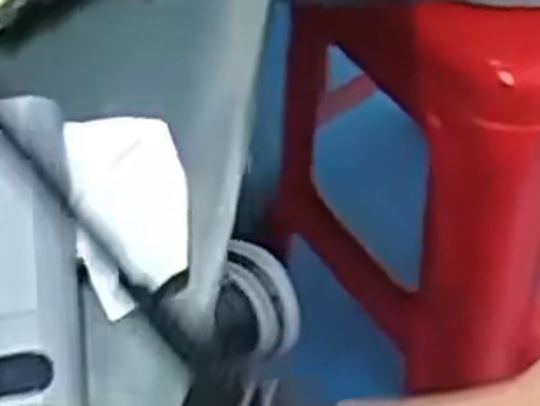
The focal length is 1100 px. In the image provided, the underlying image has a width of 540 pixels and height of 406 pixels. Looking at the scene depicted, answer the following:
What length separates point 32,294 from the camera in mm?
316

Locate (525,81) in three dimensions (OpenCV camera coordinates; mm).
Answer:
(184, -88, 794)

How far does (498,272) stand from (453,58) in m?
0.205

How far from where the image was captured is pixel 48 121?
13.73 inches

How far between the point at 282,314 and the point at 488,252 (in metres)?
0.282

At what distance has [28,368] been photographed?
1.001ft

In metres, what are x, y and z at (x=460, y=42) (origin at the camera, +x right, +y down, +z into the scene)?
(0.139, -0.117, 0.803)

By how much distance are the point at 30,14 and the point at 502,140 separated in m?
0.487

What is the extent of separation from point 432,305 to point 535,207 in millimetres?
140

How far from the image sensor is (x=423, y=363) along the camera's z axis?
0.999 m

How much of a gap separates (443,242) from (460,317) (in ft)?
0.251

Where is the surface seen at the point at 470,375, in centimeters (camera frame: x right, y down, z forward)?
(17.6, 15.0, 97.7)

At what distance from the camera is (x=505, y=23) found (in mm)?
802

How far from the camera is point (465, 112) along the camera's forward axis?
0.808 metres

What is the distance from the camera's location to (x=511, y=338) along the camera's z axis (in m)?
0.966

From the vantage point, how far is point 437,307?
95.4 cm

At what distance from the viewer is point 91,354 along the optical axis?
31.2cm
